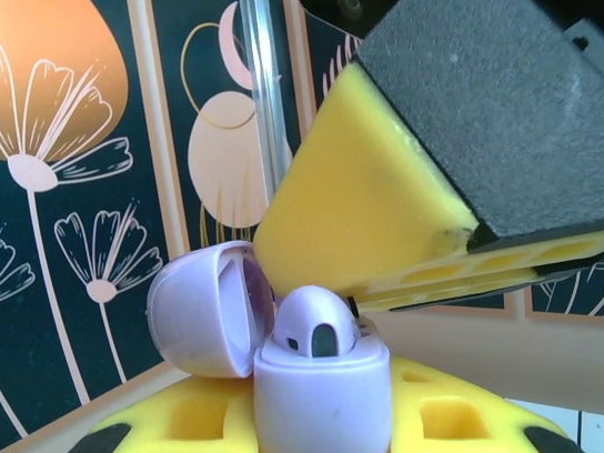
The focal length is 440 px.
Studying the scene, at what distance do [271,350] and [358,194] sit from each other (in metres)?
0.026

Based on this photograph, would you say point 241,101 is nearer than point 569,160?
No

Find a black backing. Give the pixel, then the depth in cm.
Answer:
(523,109), 6.1 cm

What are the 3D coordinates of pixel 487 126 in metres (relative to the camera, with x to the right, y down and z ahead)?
(0.026, -0.014, 0.061)

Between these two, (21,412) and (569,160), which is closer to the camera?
(569,160)

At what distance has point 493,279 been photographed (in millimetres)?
100

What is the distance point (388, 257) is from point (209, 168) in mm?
725

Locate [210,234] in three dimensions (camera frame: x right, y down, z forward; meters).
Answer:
(-0.156, 0.014, 0.759)

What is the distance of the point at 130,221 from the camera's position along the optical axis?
2.080ft

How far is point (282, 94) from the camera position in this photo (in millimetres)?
856

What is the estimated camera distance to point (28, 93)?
1.726ft

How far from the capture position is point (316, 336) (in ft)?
0.207

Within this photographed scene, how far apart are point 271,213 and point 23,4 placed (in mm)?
607

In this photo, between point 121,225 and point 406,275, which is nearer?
point 406,275

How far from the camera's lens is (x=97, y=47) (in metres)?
0.596

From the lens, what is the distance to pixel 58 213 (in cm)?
55.2

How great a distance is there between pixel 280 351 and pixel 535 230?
40 millimetres

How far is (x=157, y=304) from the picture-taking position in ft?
0.224

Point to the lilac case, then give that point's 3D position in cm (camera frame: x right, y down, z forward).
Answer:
(323, 414), at (0.3, 2.4, 5.7)
